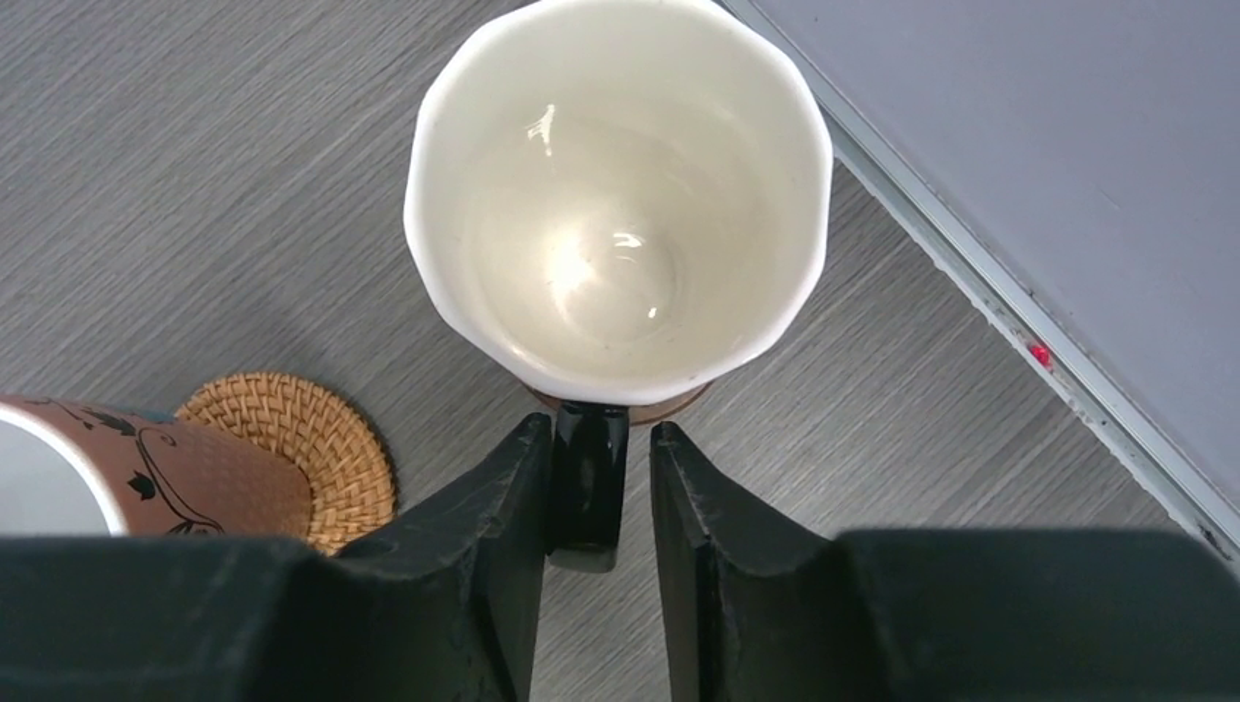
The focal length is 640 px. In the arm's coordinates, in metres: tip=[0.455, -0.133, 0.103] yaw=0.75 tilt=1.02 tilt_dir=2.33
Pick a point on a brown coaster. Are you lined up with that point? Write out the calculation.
Brown coaster: at (269, 408)
Spot straight below the gripper: (599, 435)
Offset right in the image ≈ -0.123 m
Offset up in the image ≈ 0.012 m
Image right, in the arm's axes = (cos(yaw), sin(yaw)) = (cos(0.75), sin(0.75)) = (0.732, 0.682)
Image up, in the arm's axes = (-sin(yaw), cos(yaw)) = (-0.682, 0.732)
Move = offset right × image right + offset up × image up = -0.123 × (0.732, 0.682) + 0.012 × (-0.682, 0.732) = (-0.098, -0.075) m
New position = tip + move = (0.455, -0.133) + (-0.098, -0.075) = (0.357, -0.208) m
Distance to move = √((-0.098)² + (-0.075)²) = 0.123 m
Lined up (within 0.02 m)? 0.123 ≥ 0.02, so no
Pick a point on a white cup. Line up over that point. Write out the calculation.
White cup: at (617, 196)
Spot straight below the gripper: (599, 435)
Offset right in the image ≈ 0.004 m
Offset up in the image ≈ 0.055 m
Image right, in the arm's axes = (cos(yaw), sin(yaw)) = (cos(0.75), sin(0.75)) = (0.732, 0.682)
Image up, in the arm's axes = (-sin(yaw), cos(yaw)) = (-0.682, 0.732)
Move = offset right × image right + offset up × image up = 0.004 × (0.732, 0.682) + 0.055 × (-0.682, 0.732) = (-0.035, 0.043) m
New position = tip + move = (0.455, -0.133) + (-0.035, 0.043) = (0.420, -0.090) m
Distance to move = √((-0.035)² + 0.043²) = 0.055 m
Lined up before the move (within 0.02 m)? 0.055 ≥ 0.02, so no
